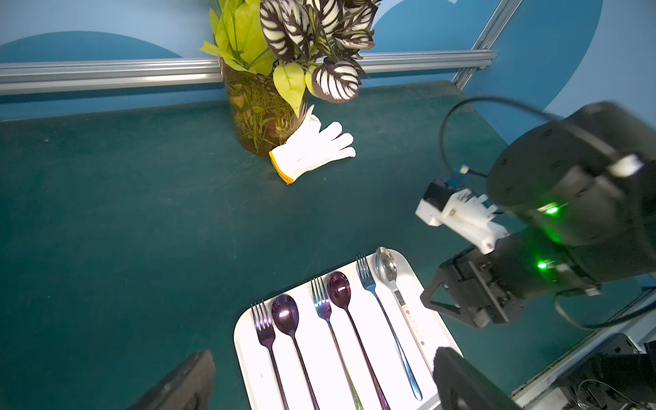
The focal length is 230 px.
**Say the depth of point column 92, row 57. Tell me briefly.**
Looks like 0.393 metres.

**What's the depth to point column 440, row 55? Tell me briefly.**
About 0.619 metres.

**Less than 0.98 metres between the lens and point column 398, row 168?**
yes

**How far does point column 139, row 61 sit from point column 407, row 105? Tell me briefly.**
Somewhere around 0.591 metres.

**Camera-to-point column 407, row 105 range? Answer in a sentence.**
It's about 0.619 metres away.

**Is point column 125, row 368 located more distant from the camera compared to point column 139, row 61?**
no

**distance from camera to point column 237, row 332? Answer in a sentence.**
The camera is 0.319 metres from point column 237, row 332.

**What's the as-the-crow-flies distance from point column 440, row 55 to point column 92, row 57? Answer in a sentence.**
That's roughly 0.759 metres.

